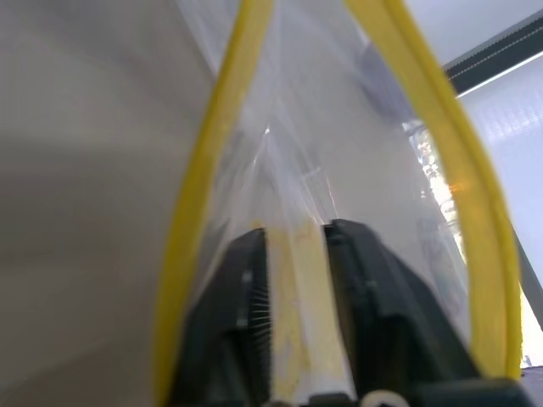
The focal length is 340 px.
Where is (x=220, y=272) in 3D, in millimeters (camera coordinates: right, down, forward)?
(-11, 15, 74)

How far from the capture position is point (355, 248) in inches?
2.97

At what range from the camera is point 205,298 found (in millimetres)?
69

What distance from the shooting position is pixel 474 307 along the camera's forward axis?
0.103 m

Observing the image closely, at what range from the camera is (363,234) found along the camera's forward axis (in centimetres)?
8.0

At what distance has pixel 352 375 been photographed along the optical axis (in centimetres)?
6.9

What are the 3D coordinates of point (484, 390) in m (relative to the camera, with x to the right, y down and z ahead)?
(0.032, 0.028, 0.049)

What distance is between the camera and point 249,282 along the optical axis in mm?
70

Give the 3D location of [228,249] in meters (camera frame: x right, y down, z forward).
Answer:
(-0.010, 0.011, 0.082)

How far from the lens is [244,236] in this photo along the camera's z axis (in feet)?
0.289

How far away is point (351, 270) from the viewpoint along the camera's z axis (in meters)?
0.072

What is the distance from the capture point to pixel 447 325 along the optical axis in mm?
61
